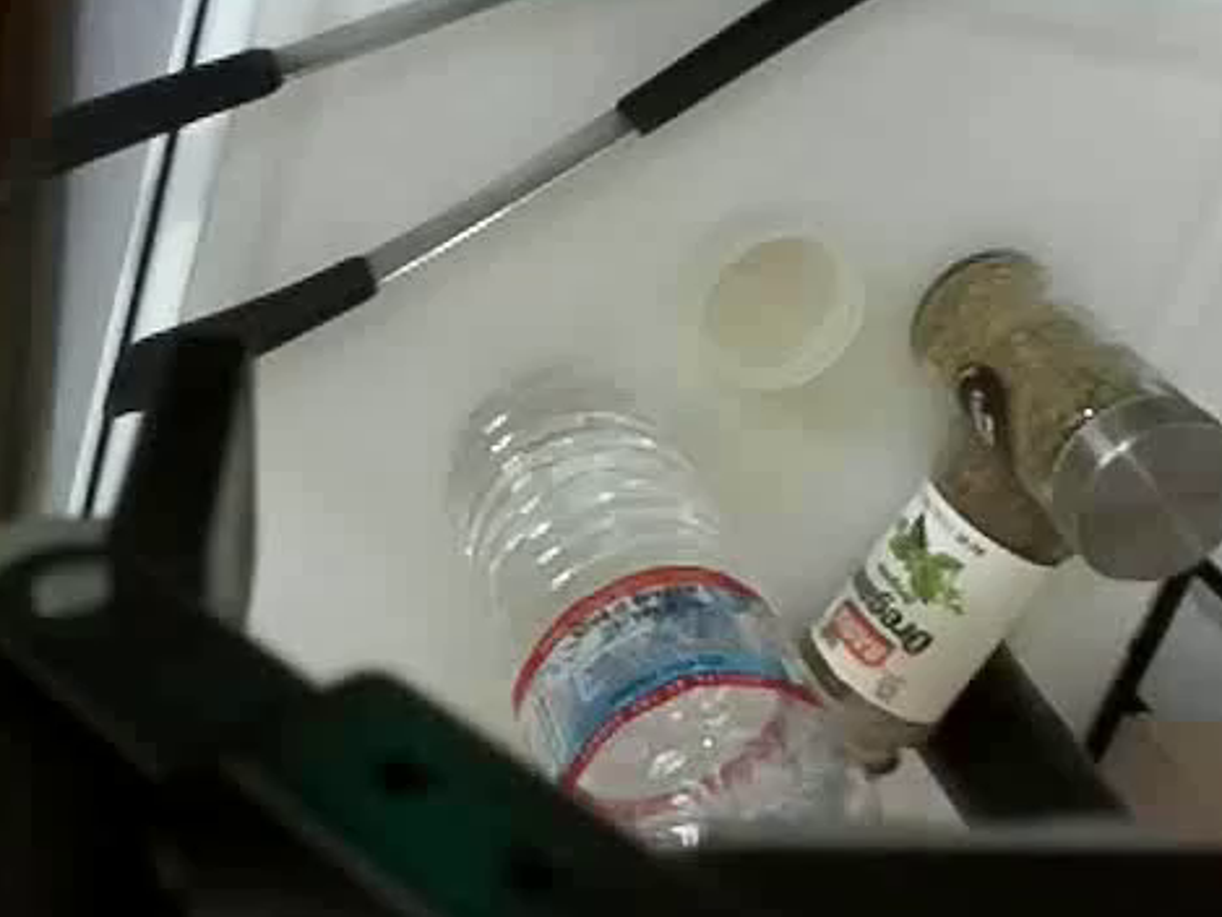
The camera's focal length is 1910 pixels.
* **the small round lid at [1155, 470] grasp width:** 0.044 meters
